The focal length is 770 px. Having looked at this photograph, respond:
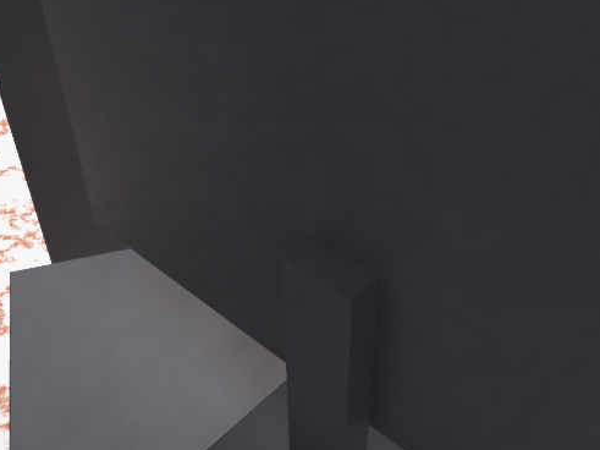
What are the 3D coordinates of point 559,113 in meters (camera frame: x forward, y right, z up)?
(0.304, 0.106, 0.046)

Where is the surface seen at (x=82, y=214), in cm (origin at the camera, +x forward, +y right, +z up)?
(126.0, -33.8, 1.7)

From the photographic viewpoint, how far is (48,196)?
1.221 meters

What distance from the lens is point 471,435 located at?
1.534ft

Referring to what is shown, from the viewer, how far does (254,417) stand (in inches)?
27.53

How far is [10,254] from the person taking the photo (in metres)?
1.757

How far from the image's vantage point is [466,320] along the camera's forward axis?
41.5 centimetres

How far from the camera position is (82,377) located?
751mm

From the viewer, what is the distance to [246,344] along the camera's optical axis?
77.4cm

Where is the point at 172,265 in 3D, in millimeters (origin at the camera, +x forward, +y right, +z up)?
(647, -102, -33)

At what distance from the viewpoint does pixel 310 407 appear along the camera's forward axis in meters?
0.540

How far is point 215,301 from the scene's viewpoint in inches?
24.58
